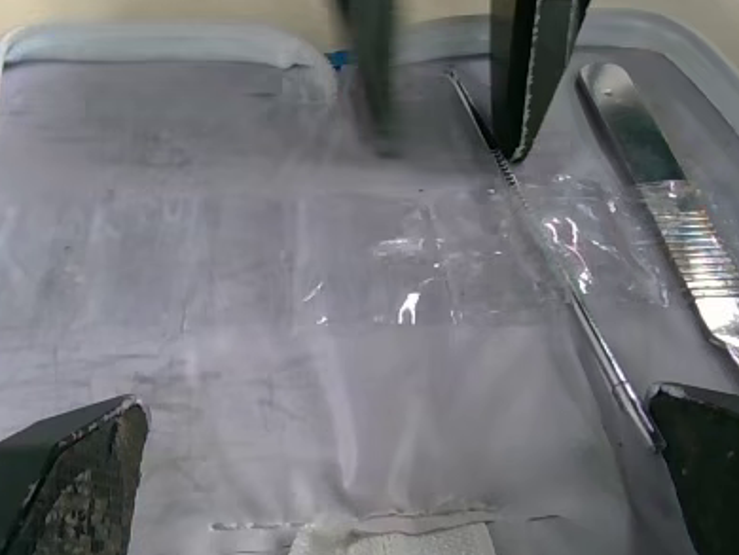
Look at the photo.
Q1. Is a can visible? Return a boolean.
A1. False

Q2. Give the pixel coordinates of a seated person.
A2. This image doesn't seem to have a seated person in it.

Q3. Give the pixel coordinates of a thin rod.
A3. (575, 302)

